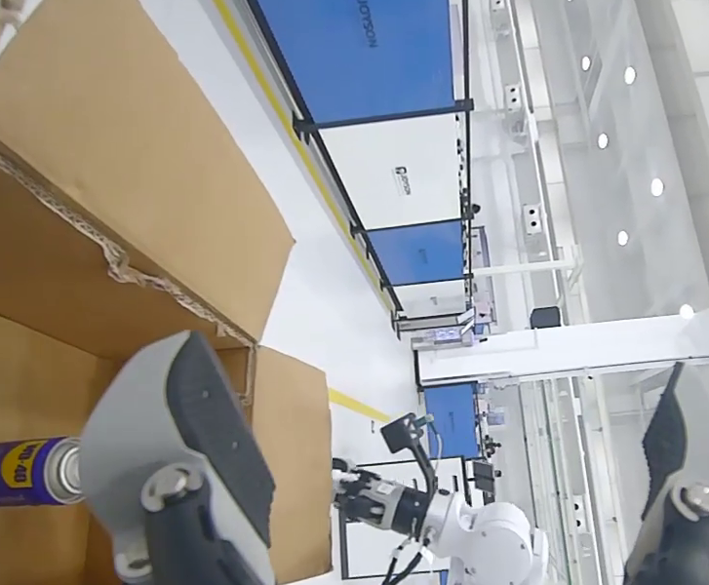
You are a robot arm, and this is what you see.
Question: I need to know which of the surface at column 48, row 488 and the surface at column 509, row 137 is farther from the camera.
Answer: the surface at column 509, row 137

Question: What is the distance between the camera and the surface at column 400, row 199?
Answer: approximately 4.02m

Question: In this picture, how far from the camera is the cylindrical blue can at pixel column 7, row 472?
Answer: approximately 0.32m

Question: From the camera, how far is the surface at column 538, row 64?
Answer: approximately 8.37m

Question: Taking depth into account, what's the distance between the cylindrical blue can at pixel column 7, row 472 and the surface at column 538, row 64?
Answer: approximately 9.77m

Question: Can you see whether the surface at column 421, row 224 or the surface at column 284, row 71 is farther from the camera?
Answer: the surface at column 421, row 224

